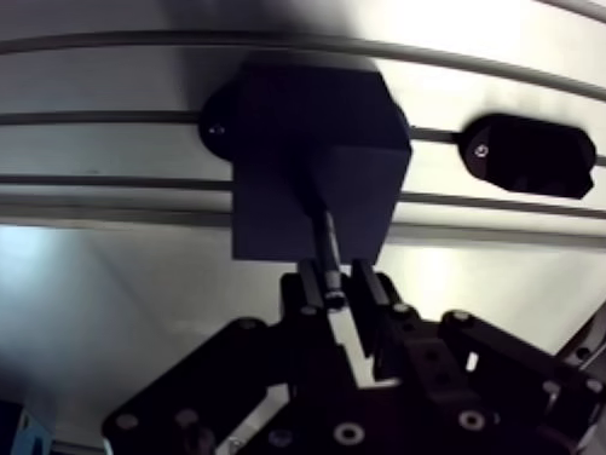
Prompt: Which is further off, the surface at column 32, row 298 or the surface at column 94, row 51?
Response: The surface at column 32, row 298

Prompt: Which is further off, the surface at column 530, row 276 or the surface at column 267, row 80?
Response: The surface at column 530, row 276

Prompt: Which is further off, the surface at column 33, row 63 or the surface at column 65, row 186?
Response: The surface at column 65, row 186

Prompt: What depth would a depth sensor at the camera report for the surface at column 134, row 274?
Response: 33.6 cm

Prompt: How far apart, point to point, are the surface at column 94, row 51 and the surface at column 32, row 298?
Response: 24.7 cm

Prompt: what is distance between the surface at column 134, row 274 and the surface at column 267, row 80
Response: 19.5 cm

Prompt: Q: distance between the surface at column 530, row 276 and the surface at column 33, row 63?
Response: 39.0 cm

